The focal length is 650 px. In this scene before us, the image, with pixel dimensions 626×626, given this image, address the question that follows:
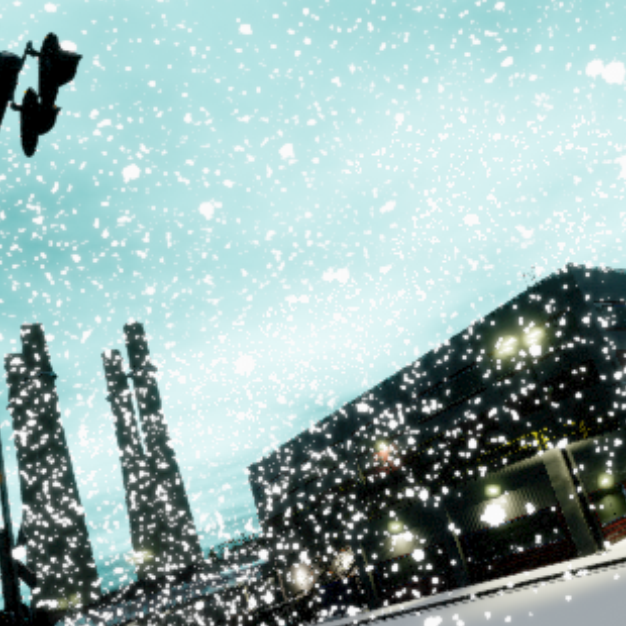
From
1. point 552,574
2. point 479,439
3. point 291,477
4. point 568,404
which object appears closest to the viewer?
point 552,574

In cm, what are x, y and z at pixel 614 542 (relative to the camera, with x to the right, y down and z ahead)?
(1388, 1062, 2705)

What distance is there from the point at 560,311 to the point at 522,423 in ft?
24.6

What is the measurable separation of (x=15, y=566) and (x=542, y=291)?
1304 inches

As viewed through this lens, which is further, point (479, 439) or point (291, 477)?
point (291, 477)

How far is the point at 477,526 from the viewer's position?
31.5m

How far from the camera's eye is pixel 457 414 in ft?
142

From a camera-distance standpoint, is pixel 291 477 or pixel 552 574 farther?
pixel 291 477

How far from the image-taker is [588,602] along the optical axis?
56.3 feet

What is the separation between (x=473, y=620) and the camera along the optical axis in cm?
2156

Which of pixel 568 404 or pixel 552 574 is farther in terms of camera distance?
pixel 568 404

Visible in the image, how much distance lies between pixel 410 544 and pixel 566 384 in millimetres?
12978

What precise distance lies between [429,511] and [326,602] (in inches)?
475

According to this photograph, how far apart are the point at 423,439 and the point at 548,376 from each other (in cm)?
1173

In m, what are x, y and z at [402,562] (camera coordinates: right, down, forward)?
(5.41, 14.63, 36.22)

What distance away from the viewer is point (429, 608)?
29.6 m

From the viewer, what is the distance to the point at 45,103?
7.15m

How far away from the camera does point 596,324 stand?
114 feet

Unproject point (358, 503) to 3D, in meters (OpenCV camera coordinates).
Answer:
(4.06, 15.80, 51.75)

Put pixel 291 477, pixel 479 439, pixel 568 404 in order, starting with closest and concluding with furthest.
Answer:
pixel 568 404
pixel 479 439
pixel 291 477

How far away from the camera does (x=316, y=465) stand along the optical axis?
186 ft

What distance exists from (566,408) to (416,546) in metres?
11.8

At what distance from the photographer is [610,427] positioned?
33.7 m
